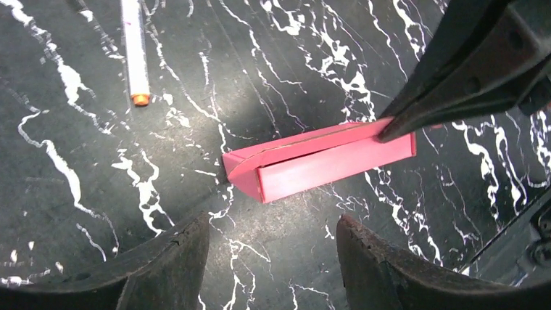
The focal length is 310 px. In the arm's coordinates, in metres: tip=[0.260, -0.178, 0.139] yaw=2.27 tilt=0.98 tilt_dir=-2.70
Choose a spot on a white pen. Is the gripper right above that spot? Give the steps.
White pen: pixel (133, 34)
Where the gripper would land: (221, 205)
Offset right in the picture ≈ -0.070 m
Offset up in the picture ≈ 0.130 m
Picture right, in the arm's axes = (cos(yaw), sin(yaw)) = (cos(2.27), sin(2.27)) = (-0.644, 0.765)
Picture up, in the arm's axes = (-sin(yaw), cos(yaw)) = (-0.765, -0.644)
Move = offset right × picture right + offset up × picture up = -0.070 × (-0.644, 0.765) + 0.130 × (-0.765, -0.644) = (-0.054, -0.137) m
Target = tip + move = (0.260, -0.178) + (-0.054, -0.137) = (0.206, -0.315) m
Length of the move = √((-0.054)² + (-0.137)²) = 0.147 m
Lined up (within 0.02 m)? 0.147 ≥ 0.02, so no
